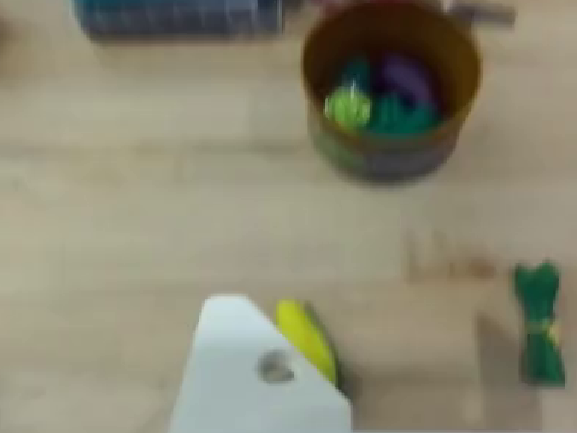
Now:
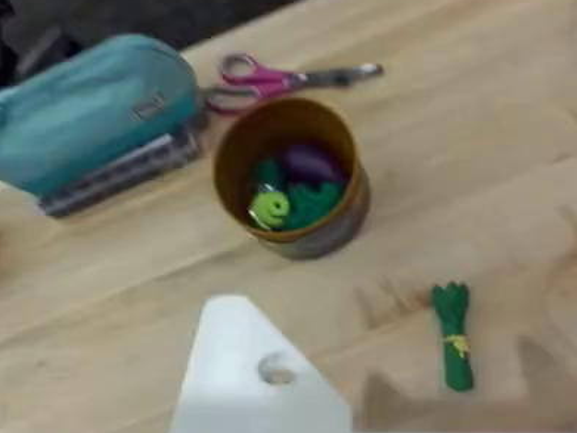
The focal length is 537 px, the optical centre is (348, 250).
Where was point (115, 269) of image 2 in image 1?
[139, 113]
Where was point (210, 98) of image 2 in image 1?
out of view
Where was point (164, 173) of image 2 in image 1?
[231, 31]
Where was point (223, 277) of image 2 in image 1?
[261, 167]
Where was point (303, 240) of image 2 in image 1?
[373, 155]
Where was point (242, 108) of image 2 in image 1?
out of view
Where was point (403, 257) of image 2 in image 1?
[473, 220]
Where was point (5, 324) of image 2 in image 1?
out of view
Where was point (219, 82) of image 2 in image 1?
out of view
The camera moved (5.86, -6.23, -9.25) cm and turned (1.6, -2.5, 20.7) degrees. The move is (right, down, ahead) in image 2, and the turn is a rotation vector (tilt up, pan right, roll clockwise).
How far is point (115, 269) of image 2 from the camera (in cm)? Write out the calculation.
In image 1: (139, 113)
Lens distortion: small
Without the rotation = (139, 113) rotated by (-1.6, 2.5, -20.7) degrees = (135, 207)
Shift in y = 207 − 269 = -62 px
Pixels from centre = 207 − 250 = -43 px
Depth = (focal length × move down − pixels from centre × move ahead) / shift = (537 × (-6.23) − (-43) × (-9.25)) / (-62) = (-3345.51 − 397.75) / (-62) = -3743.26 / (-62) = 60.4 cm
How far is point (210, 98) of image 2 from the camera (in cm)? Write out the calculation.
In image 1: out of view, so can't triangulate
Depth ≈ 68.9 cm
